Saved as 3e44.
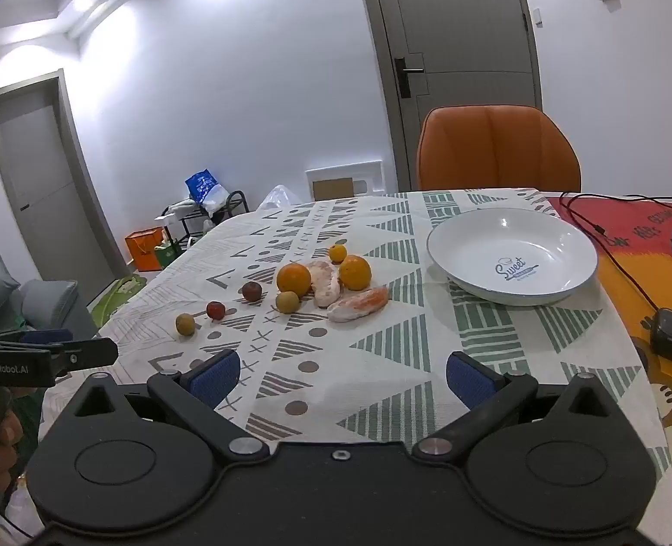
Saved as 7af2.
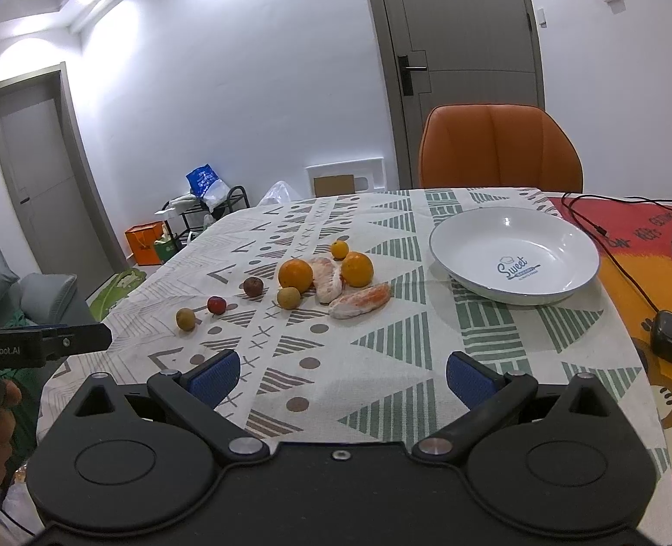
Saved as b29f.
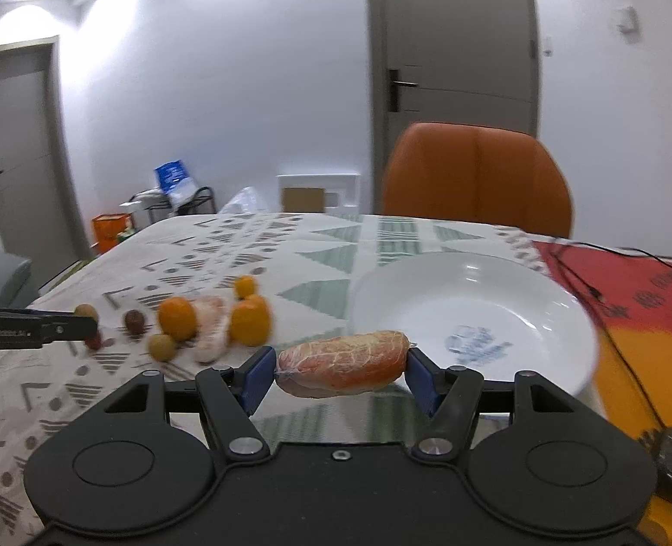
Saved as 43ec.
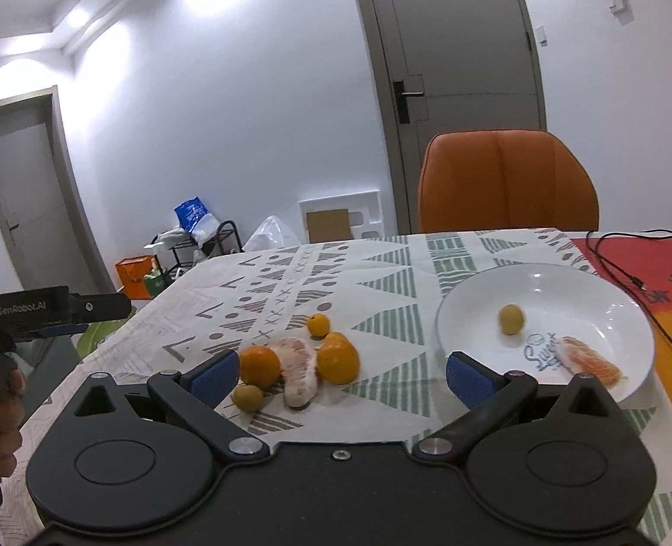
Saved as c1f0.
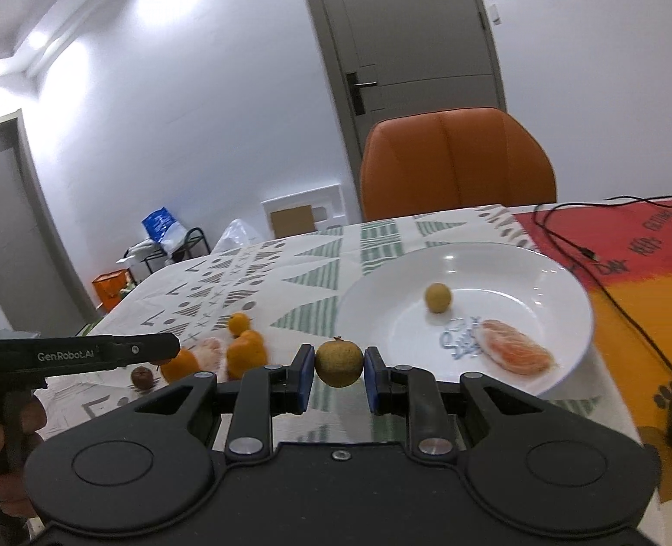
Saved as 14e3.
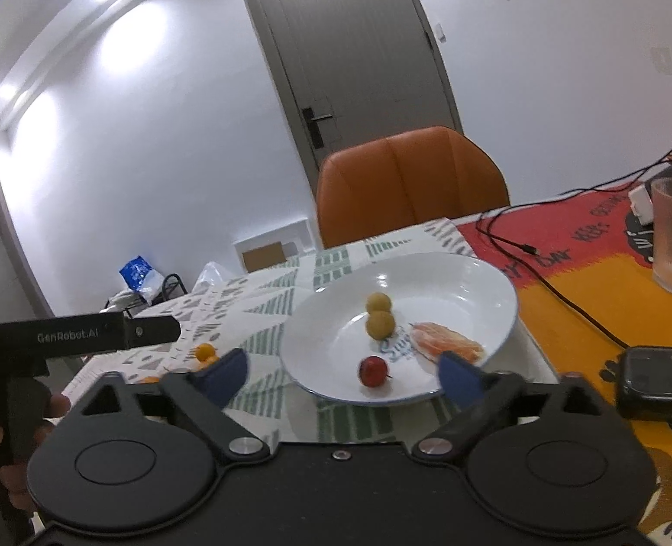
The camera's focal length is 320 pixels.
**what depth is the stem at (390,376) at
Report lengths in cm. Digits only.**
24

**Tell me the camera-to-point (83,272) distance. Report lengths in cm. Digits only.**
195

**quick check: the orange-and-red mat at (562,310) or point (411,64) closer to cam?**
orange-and-red mat at (562,310)

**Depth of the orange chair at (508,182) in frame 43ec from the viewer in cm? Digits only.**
70

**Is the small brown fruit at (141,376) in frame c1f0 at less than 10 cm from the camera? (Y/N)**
N

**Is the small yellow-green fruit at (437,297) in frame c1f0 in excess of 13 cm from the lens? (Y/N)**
Y

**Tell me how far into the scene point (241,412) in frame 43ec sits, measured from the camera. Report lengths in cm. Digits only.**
26

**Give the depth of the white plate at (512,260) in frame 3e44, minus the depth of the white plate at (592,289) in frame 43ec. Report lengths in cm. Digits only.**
10

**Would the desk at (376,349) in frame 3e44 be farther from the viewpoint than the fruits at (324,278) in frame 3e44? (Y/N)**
N

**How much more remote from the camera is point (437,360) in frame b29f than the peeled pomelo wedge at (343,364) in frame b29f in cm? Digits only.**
12

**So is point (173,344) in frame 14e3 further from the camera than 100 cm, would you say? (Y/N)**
N

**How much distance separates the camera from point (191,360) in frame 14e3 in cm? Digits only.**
37

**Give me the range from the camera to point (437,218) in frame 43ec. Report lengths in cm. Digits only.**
67

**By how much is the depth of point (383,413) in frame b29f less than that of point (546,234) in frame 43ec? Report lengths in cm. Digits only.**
24

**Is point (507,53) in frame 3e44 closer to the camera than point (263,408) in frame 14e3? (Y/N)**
N

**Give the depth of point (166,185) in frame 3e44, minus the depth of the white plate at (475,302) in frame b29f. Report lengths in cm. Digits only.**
187

